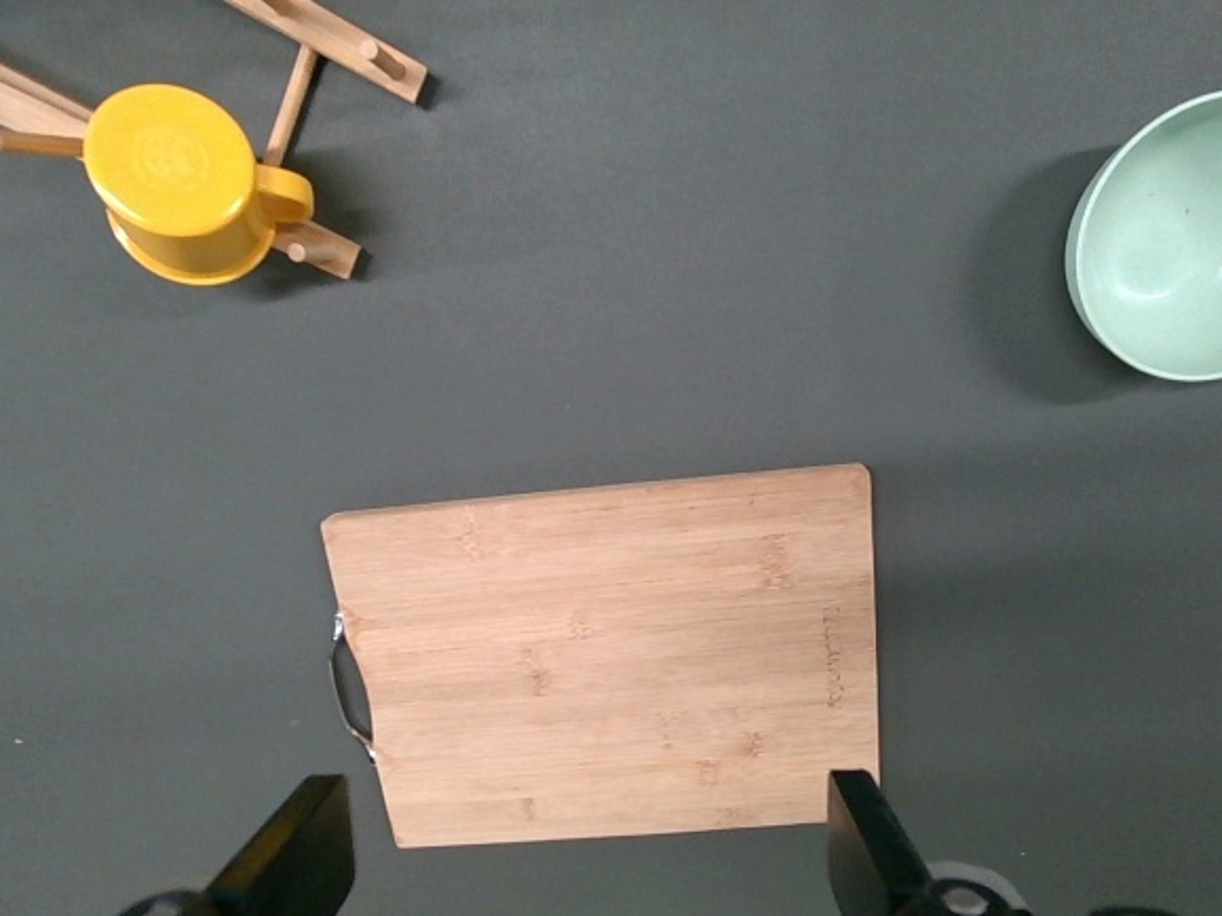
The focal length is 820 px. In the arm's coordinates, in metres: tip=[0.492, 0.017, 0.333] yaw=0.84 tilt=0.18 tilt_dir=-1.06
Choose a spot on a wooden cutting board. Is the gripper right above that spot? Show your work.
Wooden cutting board: pixel (621, 659)
Where the gripper would land: (658, 476)
Offset right in the picture: about -0.025 m
Offset up in the picture: about -0.116 m
Picture right, in the arm's axes = (cos(yaw), sin(yaw)) = (cos(0.84), sin(0.84)) = (0.667, 0.745)
Picture up, in the arm's axes = (-sin(yaw), cos(yaw)) = (-0.745, 0.667)
Move = offset right * picture right + offset up * picture up = -0.025 * (0.667, 0.745) + (-0.116) * (-0.745, 0.667) = (0.070, -0.096) m
Target = tip + move = (0.492, 0.017) + (0.070, -0.096) = (0.562, -0.079) m
Length of the move = sqrt(0.070^2 + (-0.096)^2) = 0.119 m
Lined up (within 0.02 m)? 0.119 >= 0.02, so no
